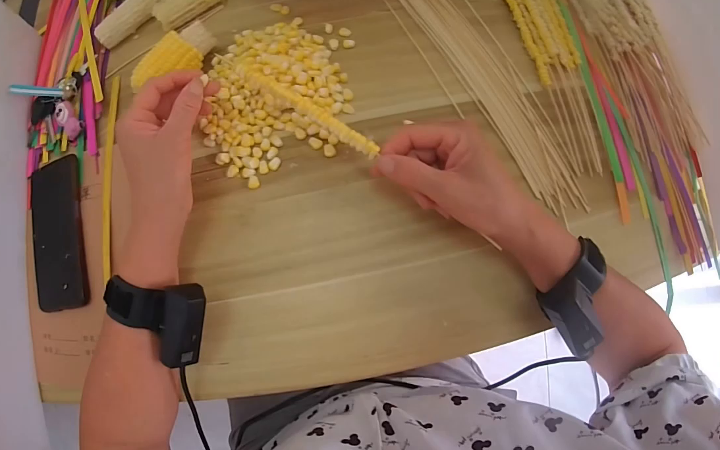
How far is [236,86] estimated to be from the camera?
0.361m

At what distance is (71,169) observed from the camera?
13.22 inches

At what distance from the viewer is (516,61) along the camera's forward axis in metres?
0.386

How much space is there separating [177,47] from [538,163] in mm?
365

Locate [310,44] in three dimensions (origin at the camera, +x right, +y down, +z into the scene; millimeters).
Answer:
(-44, -177, 368)

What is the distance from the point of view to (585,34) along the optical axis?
39.4cm

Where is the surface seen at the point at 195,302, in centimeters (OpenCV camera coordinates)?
(-12.2, 5.9, 28.2)

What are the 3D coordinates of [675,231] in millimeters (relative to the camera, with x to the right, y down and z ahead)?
(368, 10, 360)

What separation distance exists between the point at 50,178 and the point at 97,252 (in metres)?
0.109

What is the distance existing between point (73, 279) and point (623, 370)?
1.753 ft

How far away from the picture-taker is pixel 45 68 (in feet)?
1.140

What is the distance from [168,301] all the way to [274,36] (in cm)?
27.3

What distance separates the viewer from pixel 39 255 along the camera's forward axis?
32.2 cm

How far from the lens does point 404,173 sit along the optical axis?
0.972 ft

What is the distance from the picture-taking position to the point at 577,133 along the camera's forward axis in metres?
0.372

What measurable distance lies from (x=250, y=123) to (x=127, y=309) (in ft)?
0.660

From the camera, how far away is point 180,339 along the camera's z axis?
283 millimetres
